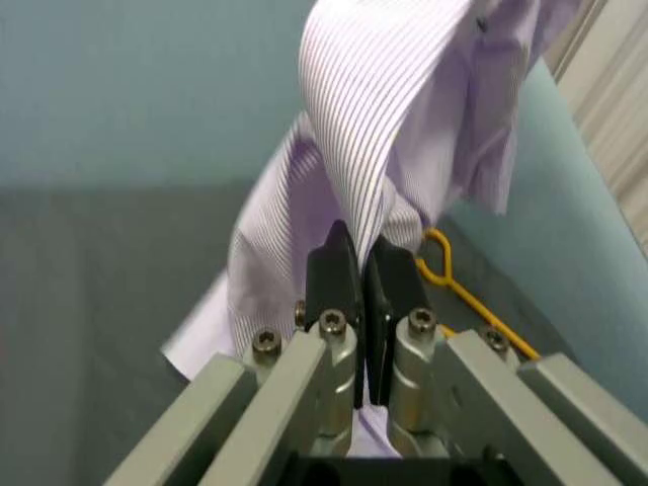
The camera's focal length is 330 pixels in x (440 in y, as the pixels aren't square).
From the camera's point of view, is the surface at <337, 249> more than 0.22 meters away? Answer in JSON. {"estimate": false}
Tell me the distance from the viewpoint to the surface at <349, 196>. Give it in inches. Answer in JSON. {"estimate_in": 5.1}
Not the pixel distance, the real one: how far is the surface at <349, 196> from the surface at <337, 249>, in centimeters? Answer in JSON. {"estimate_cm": 1.6}
